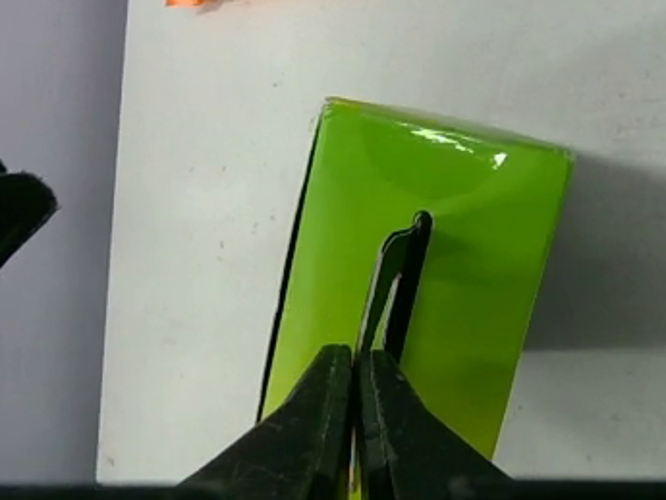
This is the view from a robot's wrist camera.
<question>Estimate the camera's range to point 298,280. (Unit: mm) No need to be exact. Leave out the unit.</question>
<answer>165</answer>
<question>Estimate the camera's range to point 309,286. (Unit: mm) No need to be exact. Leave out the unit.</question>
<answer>165</answer>
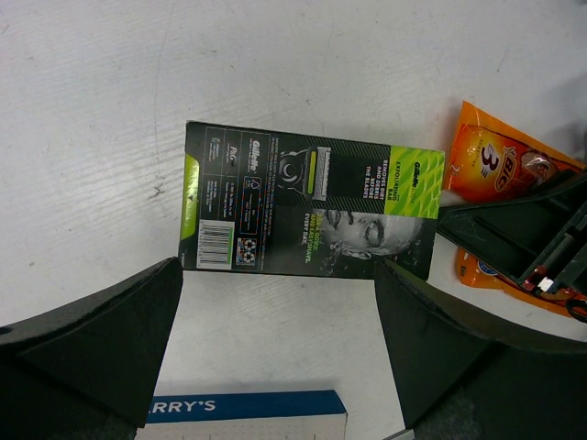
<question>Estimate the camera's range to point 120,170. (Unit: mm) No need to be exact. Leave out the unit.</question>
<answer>271</answer>
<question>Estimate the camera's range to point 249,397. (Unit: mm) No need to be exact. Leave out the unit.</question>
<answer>303</answer>
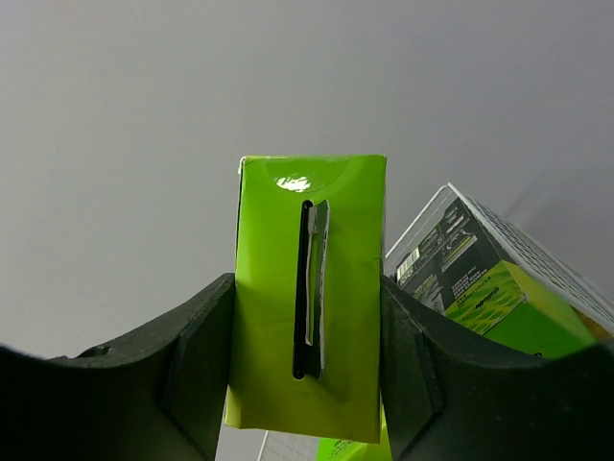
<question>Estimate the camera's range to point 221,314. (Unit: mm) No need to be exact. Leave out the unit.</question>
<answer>118</answer>
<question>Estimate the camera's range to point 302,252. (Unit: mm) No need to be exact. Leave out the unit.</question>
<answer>121</answer>
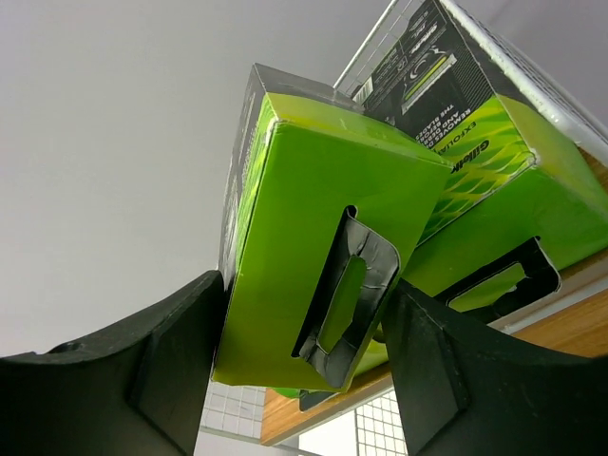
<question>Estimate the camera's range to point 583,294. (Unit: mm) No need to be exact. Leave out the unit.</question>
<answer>145</answer>
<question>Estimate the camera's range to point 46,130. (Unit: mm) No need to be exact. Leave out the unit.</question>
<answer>380</answer>
